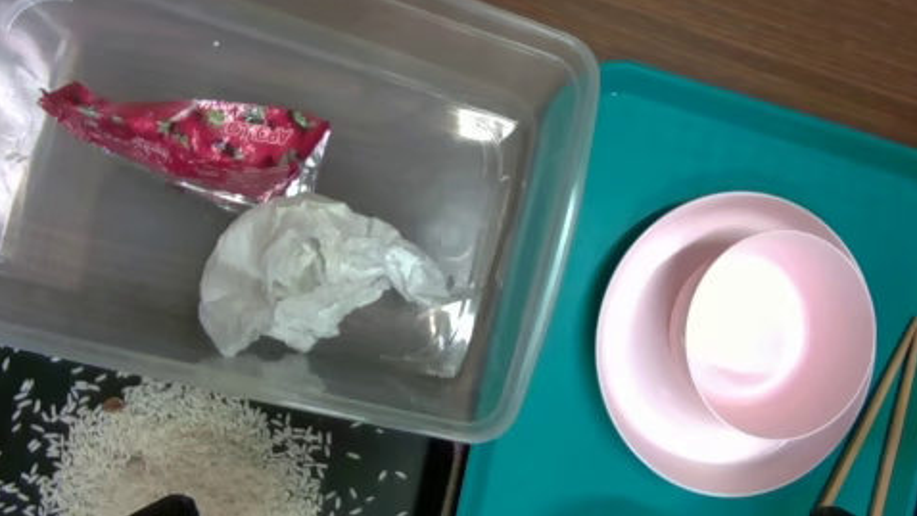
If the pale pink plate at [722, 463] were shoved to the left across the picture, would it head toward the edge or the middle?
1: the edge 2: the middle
2
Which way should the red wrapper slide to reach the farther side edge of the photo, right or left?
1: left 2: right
2
